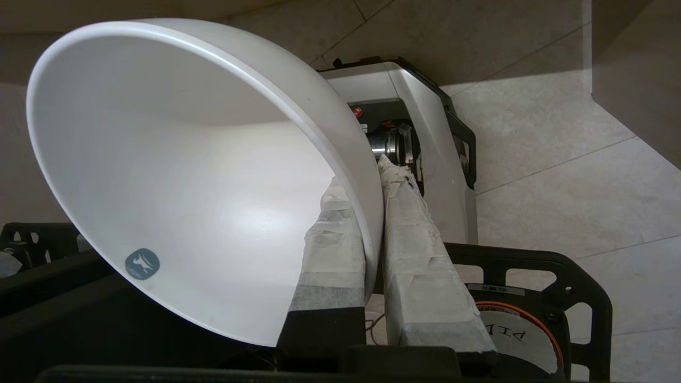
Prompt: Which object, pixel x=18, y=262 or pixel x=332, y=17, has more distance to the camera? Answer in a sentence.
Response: I'd go with pixel x=332, y=17.

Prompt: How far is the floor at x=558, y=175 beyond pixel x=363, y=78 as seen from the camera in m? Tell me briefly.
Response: Looks like 0.153 metres.

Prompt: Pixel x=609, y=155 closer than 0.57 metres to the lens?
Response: no

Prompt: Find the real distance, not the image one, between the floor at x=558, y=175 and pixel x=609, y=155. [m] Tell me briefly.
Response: ~0.138 metres

